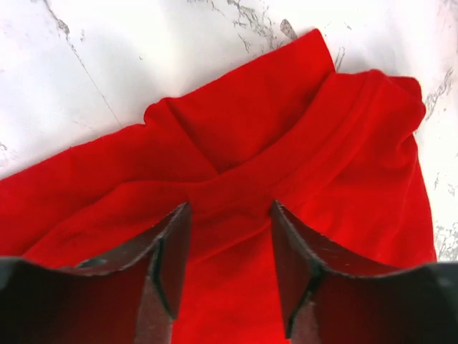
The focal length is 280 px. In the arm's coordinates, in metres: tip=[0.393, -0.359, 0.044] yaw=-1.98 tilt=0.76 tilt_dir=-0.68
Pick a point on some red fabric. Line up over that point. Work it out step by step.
Red fabric: pixel (303, 134)
Spot straight below the gripper: (228, 207)
Error right in the image: about 0.043 m
Error up in the image: about 0.038 m
Image right, in the arm's axes = (cos(yaw), sin(yaw)) = (cos(-1.98), sin(-1.98)) = (-0.398, -0.917)
Image up, in the arm's axes = (-sin(yaw), cos(yaw)) = (0.917, -0.398)
Move = error right * image right + error up * image up = 0.043 * (-0.398, -0.917) + 0.038 * (0.917, -0.398) = (0.018, -0.055) m
Goal = tip + move = (0.393, -0.359) + (0.018, -0.055) = (0.411, -0.414) m
Distance to move = sqrt(0.018^2 + (-0.055)^2) = 0.058 m
Lined up already (within 0.02 m)? 0.058 >= 0.02, so no
